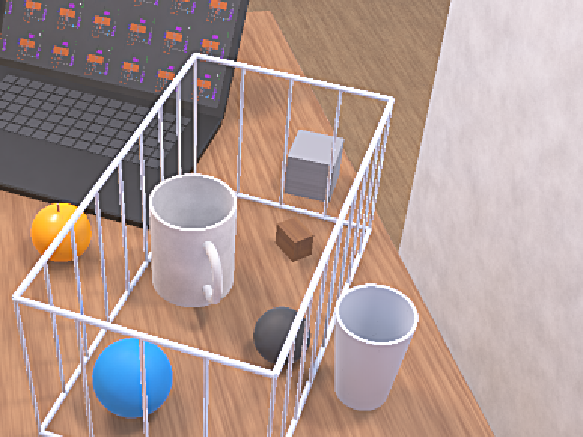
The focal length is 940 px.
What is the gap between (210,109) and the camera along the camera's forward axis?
121.8 centimetres

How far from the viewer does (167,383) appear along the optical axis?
843 mm

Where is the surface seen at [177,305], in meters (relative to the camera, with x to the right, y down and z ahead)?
(-0.120, 0.091, 0.978)

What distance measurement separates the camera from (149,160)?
113.8 centimetres

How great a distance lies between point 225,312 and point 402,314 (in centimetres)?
20.4

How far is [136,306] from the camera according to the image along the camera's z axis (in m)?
0.973

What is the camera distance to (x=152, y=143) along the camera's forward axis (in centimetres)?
116.3

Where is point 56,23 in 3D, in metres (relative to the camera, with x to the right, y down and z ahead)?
(-0.311, -0.258, 1.249)

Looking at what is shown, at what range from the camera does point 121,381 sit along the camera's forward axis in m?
0.819

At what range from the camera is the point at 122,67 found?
1.236m

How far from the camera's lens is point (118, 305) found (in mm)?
964

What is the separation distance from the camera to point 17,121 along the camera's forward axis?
1178 millimetres

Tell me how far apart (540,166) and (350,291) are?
590 millimetres

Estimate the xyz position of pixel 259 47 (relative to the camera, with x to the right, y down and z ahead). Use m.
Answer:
(-0.046, -0.247, 1.374)
